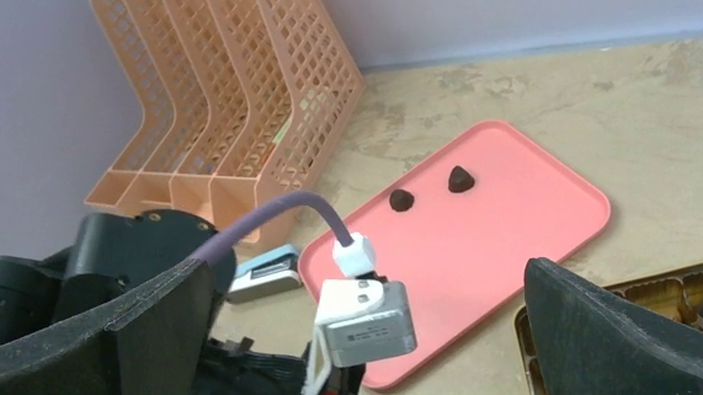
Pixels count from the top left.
- What's the distance between the gripper's fingertips and the pink tray seen at (x=458, y=245)?
A) 7.0 centimeters
B) 23.7 centimeters
C) 12.9 centimeters
D) 43.8 centimeters
- D)
